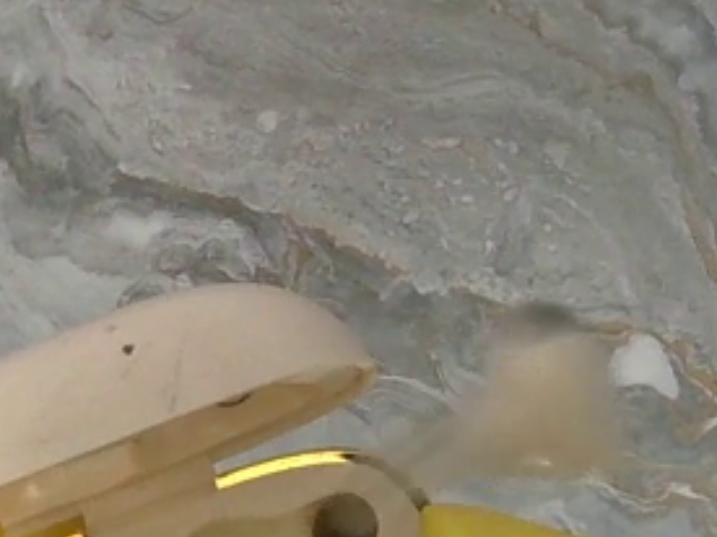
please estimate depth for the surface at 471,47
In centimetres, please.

37.7 cm

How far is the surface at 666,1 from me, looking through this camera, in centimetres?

34.3 cm

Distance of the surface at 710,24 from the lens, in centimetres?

33.4 cm

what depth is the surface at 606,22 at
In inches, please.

13.8 in

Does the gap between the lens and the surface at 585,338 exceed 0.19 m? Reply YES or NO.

YES

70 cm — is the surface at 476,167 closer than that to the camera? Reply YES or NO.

YES

